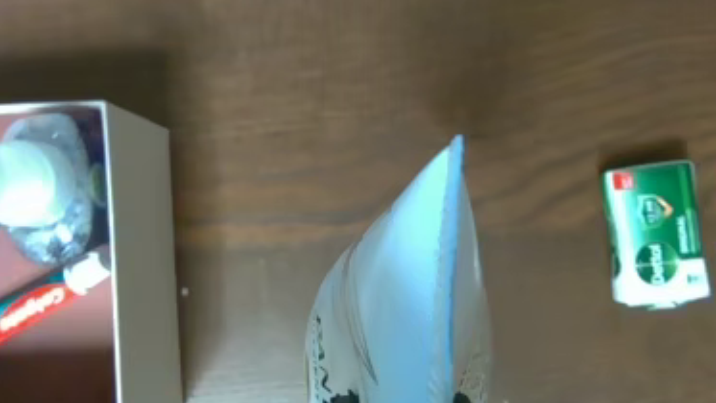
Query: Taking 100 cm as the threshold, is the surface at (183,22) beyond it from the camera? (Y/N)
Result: N
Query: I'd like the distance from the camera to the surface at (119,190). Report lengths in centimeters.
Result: 35.1 cm
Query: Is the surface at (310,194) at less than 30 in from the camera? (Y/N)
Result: Y
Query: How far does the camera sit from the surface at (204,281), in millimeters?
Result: 426 mm
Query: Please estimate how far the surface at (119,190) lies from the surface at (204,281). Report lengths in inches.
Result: 3.9 in
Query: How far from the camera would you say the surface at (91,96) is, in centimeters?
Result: 43.9 cm
